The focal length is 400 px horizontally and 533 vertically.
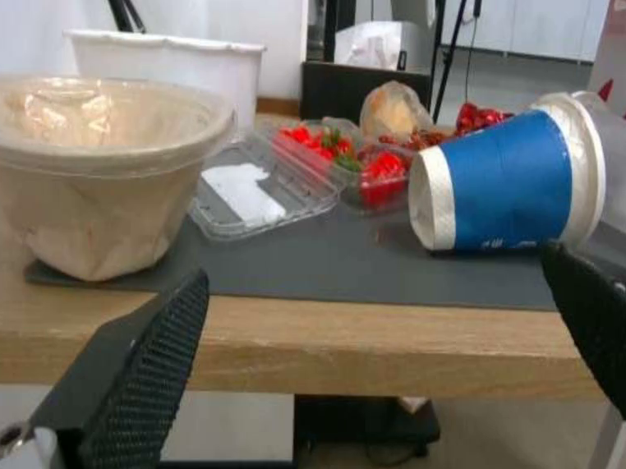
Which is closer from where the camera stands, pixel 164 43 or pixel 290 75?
pixel 164 43

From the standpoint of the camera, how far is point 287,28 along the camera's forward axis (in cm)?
70.0

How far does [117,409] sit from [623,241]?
1.181 ft

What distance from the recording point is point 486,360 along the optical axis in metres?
0.177

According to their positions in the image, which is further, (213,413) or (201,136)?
(213,413)

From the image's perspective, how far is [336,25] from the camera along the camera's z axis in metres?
0.938

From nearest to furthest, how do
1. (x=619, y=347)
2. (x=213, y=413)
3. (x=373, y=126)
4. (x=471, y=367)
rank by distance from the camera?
(x=619, y=347) → (x=471, y=367) → (x=373, y=126) → (x=213, y=413)

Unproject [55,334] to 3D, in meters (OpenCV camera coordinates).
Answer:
(-0.108, 0.032, 0.173)

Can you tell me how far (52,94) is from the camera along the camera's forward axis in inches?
11.39

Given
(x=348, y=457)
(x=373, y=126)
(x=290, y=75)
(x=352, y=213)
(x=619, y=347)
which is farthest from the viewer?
(x=348, y=457)

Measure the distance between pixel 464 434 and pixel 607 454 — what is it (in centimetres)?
36.5

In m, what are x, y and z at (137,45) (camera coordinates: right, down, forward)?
(-0.161, -0.131, 0.376)

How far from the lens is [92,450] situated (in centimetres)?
6.7

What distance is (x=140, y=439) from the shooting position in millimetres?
82

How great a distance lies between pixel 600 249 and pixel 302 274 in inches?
9.06

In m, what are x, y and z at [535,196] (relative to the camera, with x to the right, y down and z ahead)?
(0.139, -0.018, 0.239)

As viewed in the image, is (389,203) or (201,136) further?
(389,203)

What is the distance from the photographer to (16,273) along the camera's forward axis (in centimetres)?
21.1

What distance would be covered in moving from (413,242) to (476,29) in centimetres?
244.9

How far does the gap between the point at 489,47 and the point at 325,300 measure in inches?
101.23

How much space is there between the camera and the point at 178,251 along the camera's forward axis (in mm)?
239

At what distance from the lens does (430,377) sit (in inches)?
7.03

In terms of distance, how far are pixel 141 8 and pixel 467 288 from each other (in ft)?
2.324
